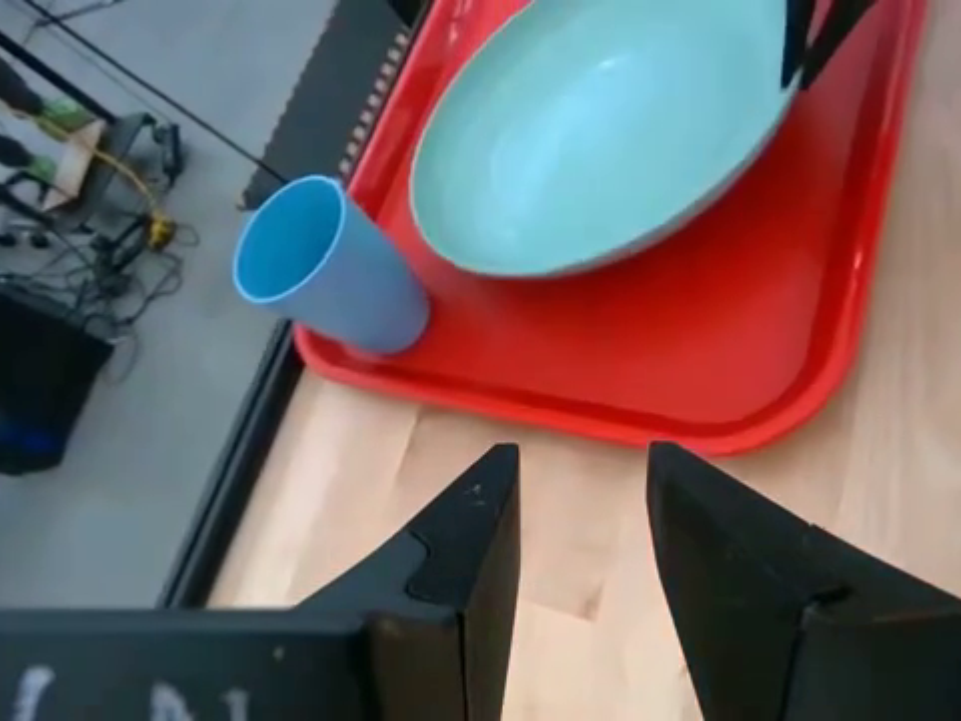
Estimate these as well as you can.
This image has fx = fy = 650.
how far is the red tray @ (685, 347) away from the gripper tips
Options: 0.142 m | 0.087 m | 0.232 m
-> 0.232 m
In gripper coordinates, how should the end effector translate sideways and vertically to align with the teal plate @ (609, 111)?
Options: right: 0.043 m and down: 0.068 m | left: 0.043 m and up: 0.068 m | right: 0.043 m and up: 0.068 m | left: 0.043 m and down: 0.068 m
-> right: 0.043 m and up: 0.068 m
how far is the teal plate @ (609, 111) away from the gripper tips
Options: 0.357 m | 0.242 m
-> 0.357 m
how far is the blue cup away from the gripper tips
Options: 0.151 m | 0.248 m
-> 0.248 m
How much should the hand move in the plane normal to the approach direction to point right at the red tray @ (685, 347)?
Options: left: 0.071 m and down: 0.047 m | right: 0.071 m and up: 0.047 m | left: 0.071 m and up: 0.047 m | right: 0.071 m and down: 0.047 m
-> right: 0.071 m and down: 0.047 m
